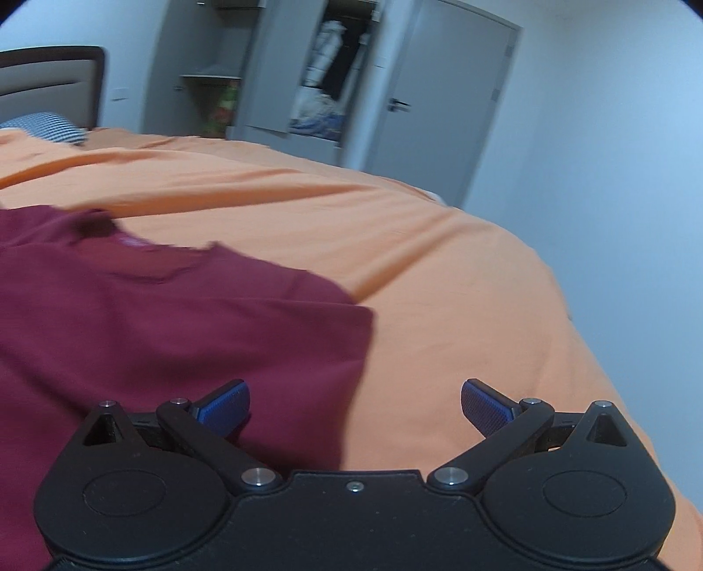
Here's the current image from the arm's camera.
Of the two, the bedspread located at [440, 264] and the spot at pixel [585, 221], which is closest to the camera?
The bedspread located at [440, 264], it seems.
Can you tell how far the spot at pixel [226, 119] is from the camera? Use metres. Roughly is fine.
Approximately 2.18 metres.
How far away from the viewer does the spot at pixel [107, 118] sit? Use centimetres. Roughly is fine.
148 centimetres.
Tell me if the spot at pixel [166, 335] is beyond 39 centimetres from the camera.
No
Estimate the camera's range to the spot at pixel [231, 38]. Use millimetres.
Approximately 2152 millimetres.
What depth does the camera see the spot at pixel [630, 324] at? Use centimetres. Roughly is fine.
It's roughly 94 centimetres from the lens.
